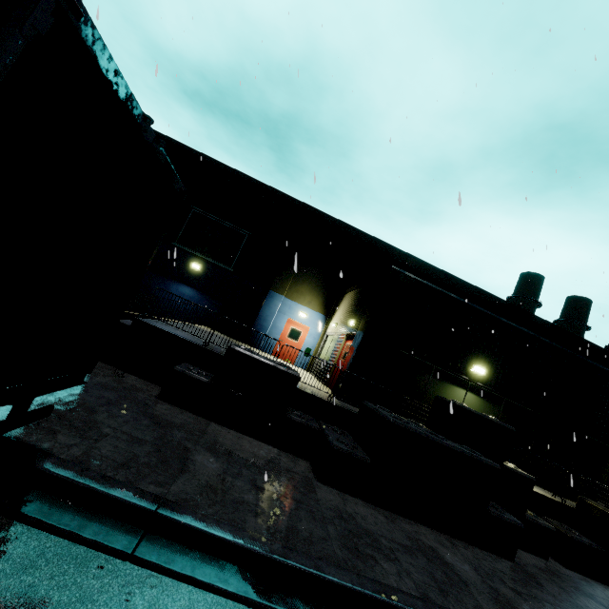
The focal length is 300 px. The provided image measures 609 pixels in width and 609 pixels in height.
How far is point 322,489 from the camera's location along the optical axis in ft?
20.5

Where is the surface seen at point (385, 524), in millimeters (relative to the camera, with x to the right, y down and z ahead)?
(1584, 4290, 5930)

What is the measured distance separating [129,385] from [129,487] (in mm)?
4037

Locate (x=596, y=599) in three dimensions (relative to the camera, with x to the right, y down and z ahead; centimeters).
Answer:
(656, 664, 685)

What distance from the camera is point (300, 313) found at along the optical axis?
1845 centimetres

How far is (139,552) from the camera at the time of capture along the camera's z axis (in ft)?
10.5

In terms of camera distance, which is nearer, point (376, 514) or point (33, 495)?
point (33, 495)

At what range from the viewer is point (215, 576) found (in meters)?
3.33

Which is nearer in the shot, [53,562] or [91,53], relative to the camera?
[91,53]

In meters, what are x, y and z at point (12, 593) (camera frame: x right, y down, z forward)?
(-2.33, 2.30, 2.43)

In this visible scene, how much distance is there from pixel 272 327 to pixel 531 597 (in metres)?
14.7

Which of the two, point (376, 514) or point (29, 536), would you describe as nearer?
point (29, 536)

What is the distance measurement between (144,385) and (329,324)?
12.3 meters

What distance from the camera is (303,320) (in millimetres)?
18625

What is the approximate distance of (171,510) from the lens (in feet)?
12.1

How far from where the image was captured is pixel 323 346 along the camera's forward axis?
17.9 m

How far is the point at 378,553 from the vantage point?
15.8ft

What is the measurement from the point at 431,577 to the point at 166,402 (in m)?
6.12

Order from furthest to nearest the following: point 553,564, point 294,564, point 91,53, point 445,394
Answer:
point 445,394, point 553,564, point 294,564, point 91,53

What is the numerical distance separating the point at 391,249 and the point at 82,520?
18519mm

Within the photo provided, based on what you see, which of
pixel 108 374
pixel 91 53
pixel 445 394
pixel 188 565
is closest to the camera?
pixel 91 53

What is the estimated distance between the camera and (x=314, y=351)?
60.2 ft

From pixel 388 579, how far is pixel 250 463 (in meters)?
2.90
